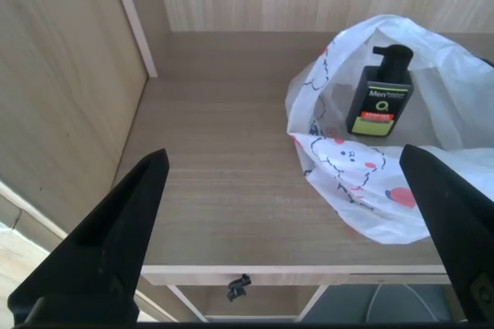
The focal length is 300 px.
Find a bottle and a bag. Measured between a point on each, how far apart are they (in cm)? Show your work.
Bottle: at (386, 87), depth ≈ 38.0 cm
Bag: at (471, 119), depth ≈ 41.6 cm
Gap in the image plane ≈ 13.8 cm
Depth gap = 41.6 − 38.0 = 3.6 cm
Total distance = √(gap in the image plane² + depth gap²) = √(13.8² + 3.6²) = 14.3 cm
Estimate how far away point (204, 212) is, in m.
0.38
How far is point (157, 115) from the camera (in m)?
0.47
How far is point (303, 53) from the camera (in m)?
0.57
